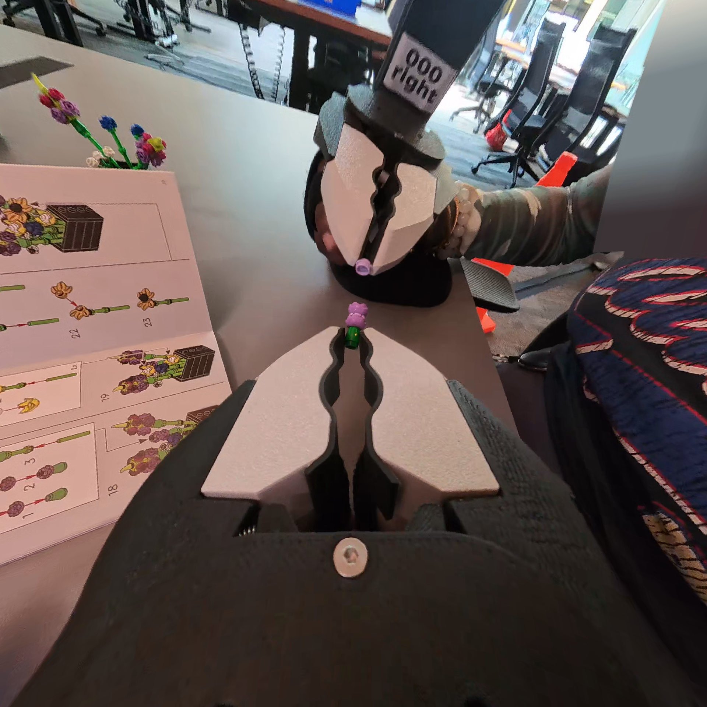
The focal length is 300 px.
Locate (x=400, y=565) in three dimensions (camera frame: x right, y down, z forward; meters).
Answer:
(0.008, 0.035, 0.048)

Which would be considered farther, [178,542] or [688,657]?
[688,657]

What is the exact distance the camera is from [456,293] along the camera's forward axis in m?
0.311

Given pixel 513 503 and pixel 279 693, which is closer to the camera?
pixel 279 693

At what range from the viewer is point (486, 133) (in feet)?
10.791

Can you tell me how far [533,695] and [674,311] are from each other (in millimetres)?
215

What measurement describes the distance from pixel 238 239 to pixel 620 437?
0.331 m

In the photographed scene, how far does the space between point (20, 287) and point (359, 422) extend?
0.202 m

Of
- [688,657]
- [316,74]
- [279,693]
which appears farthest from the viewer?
[316,74]

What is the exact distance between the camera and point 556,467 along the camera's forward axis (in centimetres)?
21.5

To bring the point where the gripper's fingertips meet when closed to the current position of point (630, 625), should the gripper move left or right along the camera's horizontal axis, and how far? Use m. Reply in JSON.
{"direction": "right", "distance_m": 0.043}

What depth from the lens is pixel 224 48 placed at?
3.383 m

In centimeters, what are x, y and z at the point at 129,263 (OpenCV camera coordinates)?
(-13.5, -5.4, 17.8)

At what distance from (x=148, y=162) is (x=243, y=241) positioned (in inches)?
3.41

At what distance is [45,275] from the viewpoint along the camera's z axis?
0.162 meters

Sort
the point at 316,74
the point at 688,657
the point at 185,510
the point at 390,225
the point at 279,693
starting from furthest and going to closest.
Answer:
the point at 316,74, the point at 688,657, the point at 390,225, the point at 185,510, the point at 279,693

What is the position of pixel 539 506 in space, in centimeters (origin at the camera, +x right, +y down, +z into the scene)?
(3.8, 3.1, 6.0)

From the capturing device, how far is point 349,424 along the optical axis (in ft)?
0.632

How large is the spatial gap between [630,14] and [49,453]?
7021 millimetres

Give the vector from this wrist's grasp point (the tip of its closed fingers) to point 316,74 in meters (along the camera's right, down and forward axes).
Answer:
(-0.202, -1.498, 1.462)

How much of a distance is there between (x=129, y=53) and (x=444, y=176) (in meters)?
3.981

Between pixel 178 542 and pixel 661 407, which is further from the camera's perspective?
pixel 661 407

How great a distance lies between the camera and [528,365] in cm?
28.5

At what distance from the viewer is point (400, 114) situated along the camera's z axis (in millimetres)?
196

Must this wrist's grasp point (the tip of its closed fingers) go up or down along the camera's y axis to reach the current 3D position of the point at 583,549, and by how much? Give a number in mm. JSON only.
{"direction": "down", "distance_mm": 45}

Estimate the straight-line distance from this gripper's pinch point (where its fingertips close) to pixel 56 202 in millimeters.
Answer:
176

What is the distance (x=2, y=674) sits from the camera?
0.103 m
